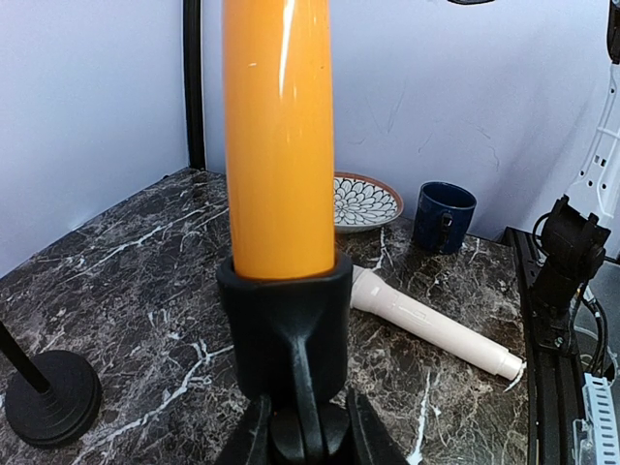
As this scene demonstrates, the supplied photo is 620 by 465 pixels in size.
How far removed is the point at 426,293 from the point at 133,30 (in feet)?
2.257

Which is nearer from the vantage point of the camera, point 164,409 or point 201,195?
point 164,409

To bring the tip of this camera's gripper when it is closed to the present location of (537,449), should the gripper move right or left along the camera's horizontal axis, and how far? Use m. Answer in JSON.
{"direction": "right", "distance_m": 0.221}

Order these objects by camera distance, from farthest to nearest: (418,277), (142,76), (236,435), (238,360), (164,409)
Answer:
(142,76) → (418,277) → (164,409) → (238,360) → (236,435)

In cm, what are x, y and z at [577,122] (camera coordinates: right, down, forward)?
(48.3, -19.5, 41.8)

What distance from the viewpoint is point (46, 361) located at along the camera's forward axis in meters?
0.255

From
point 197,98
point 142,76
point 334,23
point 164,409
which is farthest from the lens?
point 197,98

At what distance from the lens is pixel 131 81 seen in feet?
1.812

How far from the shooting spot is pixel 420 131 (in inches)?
22.14

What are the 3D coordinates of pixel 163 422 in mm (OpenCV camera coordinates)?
(-122, 166, 243)

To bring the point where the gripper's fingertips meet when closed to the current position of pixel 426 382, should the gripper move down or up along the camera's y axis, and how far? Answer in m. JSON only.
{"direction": "down", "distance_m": 0.093}

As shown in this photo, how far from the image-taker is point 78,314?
1.104 feet

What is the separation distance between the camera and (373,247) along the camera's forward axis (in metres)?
0.491

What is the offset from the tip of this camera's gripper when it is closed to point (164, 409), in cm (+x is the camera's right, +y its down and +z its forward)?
(-12.7, 10.4, 16.3)

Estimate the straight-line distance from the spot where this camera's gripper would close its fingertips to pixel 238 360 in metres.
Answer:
0.027

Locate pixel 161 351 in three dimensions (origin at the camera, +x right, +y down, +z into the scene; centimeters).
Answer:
(-14.6, 12.2, 31.1)

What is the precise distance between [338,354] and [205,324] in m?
0.286

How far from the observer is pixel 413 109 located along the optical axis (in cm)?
55.0

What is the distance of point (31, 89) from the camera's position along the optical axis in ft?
1.205

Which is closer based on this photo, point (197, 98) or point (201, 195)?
point (201, 195)

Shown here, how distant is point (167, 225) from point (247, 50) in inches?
19.10

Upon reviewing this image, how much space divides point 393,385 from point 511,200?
17.64 inches

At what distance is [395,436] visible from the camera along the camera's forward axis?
0.801ft

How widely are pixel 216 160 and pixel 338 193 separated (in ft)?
1.150

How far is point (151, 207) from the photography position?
569 mm

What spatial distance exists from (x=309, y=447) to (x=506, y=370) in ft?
1.006

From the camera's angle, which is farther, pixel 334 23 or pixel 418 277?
pixel 334 23
